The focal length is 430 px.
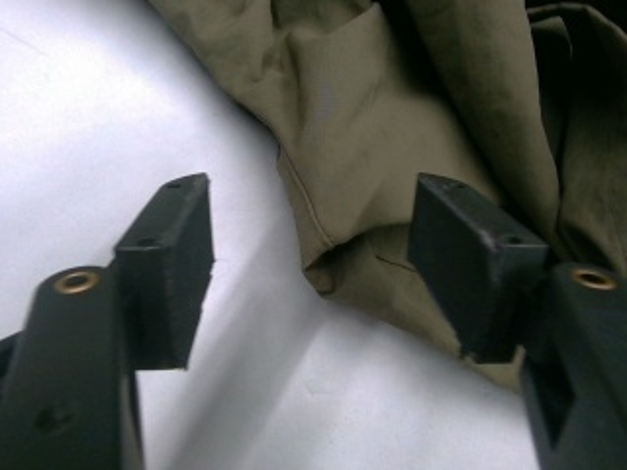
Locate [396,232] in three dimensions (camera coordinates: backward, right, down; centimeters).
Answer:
(-13.7, 2.6, -0.1)

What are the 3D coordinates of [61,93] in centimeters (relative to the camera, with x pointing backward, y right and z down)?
(-13.7, -8.5, -4.8)

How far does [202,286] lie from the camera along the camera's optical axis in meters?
0.09

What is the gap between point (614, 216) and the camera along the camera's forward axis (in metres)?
0.17

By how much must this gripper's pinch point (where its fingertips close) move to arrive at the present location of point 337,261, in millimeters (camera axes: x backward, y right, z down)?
(-22, 8, 13)

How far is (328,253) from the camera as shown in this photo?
0.13m

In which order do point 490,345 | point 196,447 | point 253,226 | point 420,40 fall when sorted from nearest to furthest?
point 490,345, point 196,447, point 253,226, point 420,40

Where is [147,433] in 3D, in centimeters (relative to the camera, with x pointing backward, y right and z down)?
(-10.9, -4.4, 5.2)

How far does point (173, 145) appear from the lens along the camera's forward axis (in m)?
0.14

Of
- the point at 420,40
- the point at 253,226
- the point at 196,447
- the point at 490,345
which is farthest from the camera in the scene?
the point at 420,40

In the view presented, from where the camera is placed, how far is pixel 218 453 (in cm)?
11.2

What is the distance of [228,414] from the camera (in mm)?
116

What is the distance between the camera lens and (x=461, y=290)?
0.09 metres

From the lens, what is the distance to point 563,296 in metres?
0.07

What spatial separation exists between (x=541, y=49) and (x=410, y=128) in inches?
3.17

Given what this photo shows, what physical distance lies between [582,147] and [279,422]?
0.16 meters

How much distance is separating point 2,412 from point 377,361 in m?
0.10

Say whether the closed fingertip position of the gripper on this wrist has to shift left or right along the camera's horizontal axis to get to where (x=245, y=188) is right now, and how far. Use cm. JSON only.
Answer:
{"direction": "left", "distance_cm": 2.2}

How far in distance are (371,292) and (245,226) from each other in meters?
0.05

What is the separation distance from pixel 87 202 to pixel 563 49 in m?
0.20

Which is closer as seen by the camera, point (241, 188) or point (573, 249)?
point (241, 188)

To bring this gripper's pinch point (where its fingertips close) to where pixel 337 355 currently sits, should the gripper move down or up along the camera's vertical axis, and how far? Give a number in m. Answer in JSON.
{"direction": "down", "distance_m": 0.042}

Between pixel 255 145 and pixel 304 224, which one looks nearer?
pixel 304 224

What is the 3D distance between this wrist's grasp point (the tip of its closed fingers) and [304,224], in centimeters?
1.9

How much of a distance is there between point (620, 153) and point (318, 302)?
0.450ft

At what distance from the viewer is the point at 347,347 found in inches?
5.24
